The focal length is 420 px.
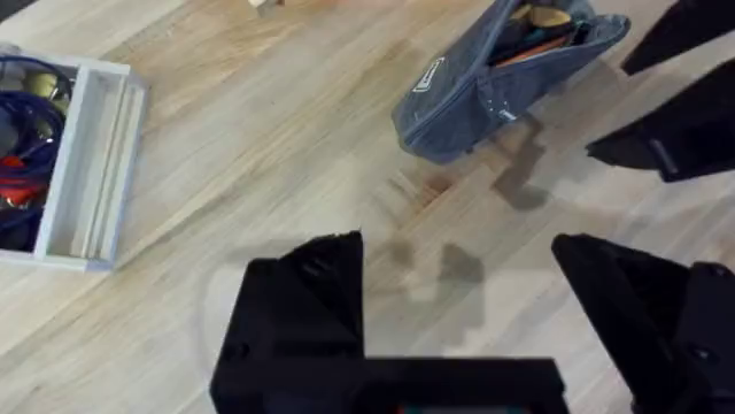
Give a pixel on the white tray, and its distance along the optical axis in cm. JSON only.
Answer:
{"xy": [86, 161], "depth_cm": 38.3}

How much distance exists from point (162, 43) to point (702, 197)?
0.581 m

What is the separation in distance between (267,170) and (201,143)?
7.0 centimetres

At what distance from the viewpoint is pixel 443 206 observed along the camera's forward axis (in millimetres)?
418

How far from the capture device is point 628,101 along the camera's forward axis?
17.74 inches

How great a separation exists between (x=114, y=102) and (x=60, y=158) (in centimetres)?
7.3

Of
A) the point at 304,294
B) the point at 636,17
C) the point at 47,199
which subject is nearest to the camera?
the point at 304,294

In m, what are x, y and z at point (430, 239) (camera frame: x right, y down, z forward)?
(0.065, 0.028, 0.412)

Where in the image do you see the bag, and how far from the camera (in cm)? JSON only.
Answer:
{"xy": [481, 98], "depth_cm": 34.5}

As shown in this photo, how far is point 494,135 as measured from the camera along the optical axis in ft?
1.424

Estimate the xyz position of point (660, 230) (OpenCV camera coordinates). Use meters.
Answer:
(0.306, 0.020, 0.431)

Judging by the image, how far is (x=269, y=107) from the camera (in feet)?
1.381

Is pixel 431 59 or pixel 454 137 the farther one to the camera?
pixel 431 59

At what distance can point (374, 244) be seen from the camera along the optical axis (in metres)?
0.407

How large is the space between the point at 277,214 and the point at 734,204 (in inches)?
18.77

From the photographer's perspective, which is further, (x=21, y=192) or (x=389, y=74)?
(x=389, y=74)

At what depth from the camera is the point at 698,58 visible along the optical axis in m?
0.465

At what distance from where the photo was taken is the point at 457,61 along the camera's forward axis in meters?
0.355

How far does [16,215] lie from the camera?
0.353 meters
